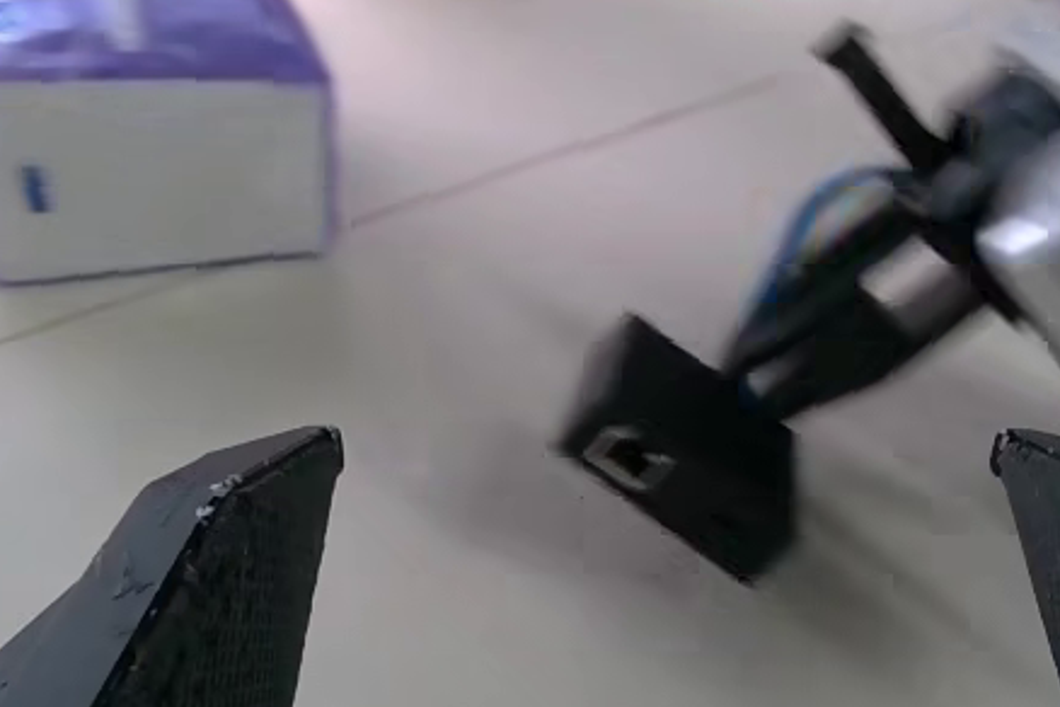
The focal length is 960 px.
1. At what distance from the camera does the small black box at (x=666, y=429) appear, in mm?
about 220 mm
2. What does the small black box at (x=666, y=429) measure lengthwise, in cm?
about 5.9 cm
